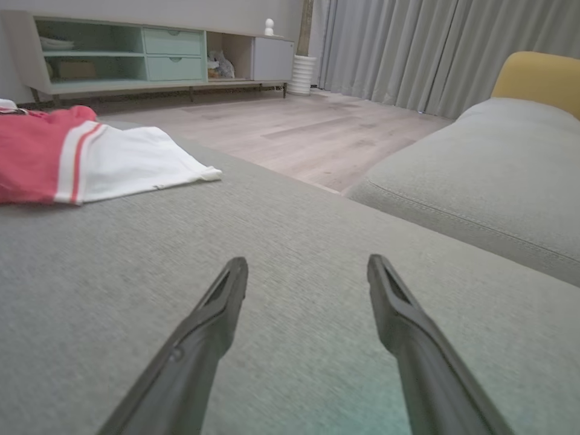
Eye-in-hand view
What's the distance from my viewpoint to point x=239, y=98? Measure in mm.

Looks like 2710 mm.

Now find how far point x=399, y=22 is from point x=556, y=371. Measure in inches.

It comes to 149.3 in.

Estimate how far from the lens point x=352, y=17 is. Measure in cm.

340.1 cm, roughly.

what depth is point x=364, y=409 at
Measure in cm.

Looks like 10.8 cm.

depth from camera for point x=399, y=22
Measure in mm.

Close to 3137 mm.

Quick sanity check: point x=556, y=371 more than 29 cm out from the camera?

No

